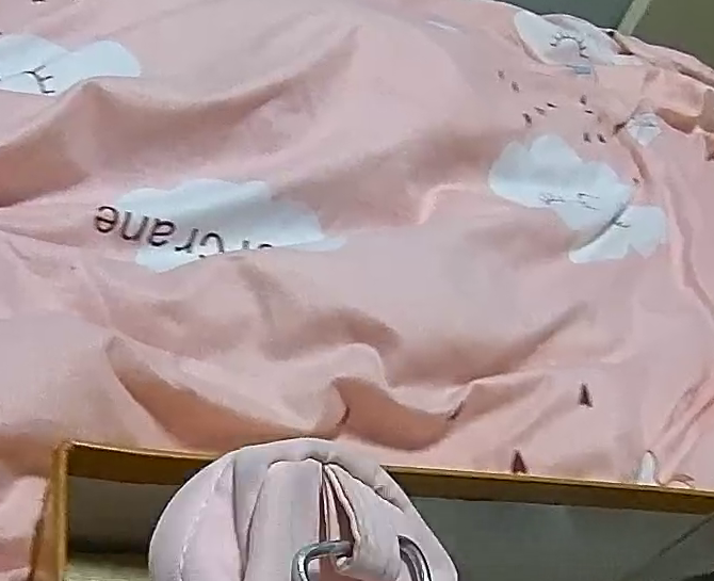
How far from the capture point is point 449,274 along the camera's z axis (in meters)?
0.487

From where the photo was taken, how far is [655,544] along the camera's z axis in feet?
1.126

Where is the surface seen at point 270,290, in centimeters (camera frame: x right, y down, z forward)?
(-4.6, 0.0, 42.0)

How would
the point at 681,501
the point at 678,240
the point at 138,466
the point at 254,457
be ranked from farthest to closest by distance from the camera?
the point at 678,240 > the point at 681,501 > the point at 138,466 > the point at 254,457

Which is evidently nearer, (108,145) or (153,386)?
(153,386)

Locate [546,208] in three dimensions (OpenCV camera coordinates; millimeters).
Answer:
(152, -69, 629)

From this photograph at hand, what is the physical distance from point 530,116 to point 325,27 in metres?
0.227

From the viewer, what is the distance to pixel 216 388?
1.207 ft

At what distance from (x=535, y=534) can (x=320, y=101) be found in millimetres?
341

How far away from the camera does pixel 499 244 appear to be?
0.548 metres

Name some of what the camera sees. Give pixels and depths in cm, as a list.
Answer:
- soft pouch (234, 577): 14.3 cm
- bed (21, 214): 40.2 cm

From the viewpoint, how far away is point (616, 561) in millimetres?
345

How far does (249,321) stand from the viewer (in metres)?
0.410

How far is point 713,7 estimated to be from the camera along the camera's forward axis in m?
1.975

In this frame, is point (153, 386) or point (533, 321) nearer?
point (153, 386)

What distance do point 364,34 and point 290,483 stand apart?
1.609 feet

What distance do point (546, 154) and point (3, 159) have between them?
0.468m

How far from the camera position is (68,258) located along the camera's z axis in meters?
0.378
